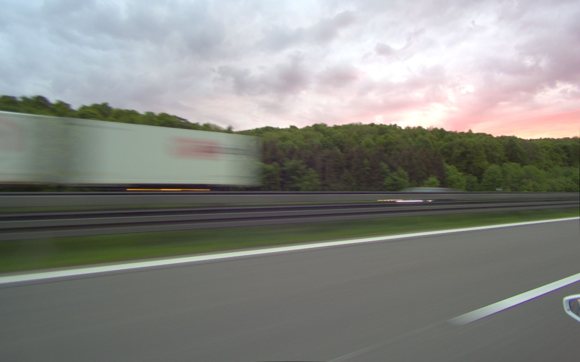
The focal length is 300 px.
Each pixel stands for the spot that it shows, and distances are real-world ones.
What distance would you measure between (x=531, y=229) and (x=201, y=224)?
11.1 m

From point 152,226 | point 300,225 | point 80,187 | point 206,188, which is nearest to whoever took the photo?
point 152,226

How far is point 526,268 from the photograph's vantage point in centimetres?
547

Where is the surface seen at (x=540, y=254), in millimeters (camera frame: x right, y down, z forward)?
(5590, 1540, 6684)

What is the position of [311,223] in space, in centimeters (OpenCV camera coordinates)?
(56, 112, 845)

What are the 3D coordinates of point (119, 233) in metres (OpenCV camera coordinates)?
(-3.32, 0.92, 5.71)

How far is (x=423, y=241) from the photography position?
7.88 metres

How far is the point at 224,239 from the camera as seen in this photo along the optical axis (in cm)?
702

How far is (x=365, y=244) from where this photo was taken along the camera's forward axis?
24.6 feet

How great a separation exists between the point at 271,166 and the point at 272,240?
10.1 metres

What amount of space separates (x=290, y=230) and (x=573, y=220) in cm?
1332

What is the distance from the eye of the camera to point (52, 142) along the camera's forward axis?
38.9 feet

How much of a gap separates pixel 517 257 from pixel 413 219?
15.8 feet

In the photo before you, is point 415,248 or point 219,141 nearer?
point 415,248

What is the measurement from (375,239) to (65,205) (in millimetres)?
6980

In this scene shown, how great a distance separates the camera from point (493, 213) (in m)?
13.8

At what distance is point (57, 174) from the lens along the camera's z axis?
39.3 ft

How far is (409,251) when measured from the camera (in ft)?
22.1

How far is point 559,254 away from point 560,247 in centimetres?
100

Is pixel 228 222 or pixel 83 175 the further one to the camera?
pixel 83 175

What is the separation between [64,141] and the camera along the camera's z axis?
39.5ft

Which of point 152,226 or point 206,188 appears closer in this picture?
point 152,226

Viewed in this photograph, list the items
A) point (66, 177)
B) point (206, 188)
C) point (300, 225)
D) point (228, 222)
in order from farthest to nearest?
point (206, 188)
point (66, 177)
point (300, 225)
point (228, 222)
